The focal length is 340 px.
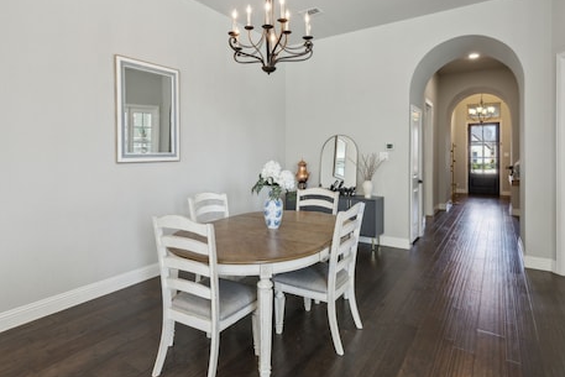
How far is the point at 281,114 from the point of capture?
5.49 m

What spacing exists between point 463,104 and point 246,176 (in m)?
9.10

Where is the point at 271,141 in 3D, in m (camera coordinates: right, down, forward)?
(-0.17, -0.74, 5.29)

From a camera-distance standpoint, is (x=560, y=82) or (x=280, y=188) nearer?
(x=280, y=188)

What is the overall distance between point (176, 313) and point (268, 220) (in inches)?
33.7

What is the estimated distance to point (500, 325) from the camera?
268 centimetres

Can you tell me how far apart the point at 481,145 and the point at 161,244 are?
38.2ft

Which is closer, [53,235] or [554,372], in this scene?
[554,372]

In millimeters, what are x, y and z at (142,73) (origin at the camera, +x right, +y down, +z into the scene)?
(-1391, -1151, 3307)

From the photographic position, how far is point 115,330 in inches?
102

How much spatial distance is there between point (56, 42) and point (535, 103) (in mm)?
4808

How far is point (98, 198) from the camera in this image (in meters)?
3.06

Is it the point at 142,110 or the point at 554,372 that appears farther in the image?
the point at 142,110

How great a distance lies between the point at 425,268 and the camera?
395cm

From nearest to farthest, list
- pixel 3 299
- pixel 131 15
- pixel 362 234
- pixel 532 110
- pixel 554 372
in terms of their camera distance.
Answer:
pixel 554 372
pixel 3 299
pixel 131 15
pixel 532 110
pixel 362 234

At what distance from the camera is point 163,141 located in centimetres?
358

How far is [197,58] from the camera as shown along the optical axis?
3.90 meters

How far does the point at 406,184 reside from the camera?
4739 mm

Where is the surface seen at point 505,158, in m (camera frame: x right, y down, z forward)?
(6.79, -0.94, 10.60)

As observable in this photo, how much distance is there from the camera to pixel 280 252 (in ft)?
6.58

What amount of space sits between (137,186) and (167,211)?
0.45 m

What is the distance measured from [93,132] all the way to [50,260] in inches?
43.1

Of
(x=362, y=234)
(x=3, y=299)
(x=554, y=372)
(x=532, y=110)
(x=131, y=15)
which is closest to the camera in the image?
(x=554, y=372)
